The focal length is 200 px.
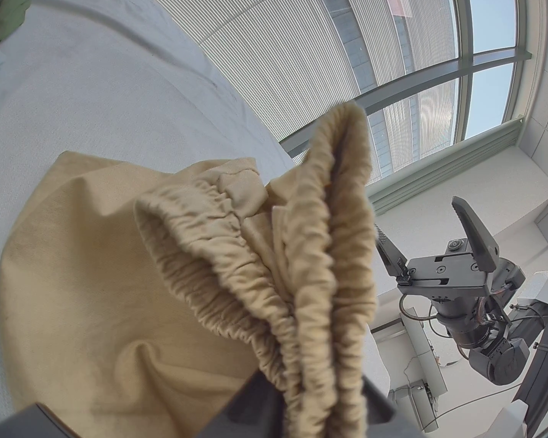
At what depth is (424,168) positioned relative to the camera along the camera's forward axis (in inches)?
57.58

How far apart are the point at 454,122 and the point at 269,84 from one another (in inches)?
68.17

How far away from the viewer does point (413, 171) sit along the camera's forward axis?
1473 mm

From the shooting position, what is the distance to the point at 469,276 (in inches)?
4.86

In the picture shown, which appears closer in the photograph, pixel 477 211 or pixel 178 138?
pixel 178 138

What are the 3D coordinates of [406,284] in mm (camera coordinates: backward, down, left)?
(-187, 73, -152)

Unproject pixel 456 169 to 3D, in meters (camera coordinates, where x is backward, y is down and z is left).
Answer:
(-1.516, -0.589, -1.839)

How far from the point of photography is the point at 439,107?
1.206 metres

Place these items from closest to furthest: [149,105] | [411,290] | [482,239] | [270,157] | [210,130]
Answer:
1. [482,239]
2. [411,290]
3. [149,105]
4. [210,130]
5. [270,157]

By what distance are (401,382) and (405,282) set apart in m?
2.652

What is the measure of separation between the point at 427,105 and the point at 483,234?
175.9 cm

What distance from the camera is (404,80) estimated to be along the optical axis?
1051 millimetres

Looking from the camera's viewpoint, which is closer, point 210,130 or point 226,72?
point 210,130

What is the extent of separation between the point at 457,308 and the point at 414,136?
1834 mm

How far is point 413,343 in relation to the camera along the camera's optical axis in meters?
1.516

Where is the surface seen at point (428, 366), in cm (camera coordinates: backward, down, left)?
(-130.1, 151.4, -158.5)

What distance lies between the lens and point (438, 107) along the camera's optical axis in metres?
1.201

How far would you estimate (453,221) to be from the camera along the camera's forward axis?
1441mm

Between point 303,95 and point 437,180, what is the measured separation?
1.584 meters

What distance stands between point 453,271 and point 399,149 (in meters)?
1.784

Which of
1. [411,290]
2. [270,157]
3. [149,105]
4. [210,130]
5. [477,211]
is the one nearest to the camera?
[411,290]

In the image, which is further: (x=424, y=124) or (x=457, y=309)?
(x=424, y=124)

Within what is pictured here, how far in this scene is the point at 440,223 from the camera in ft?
4.952
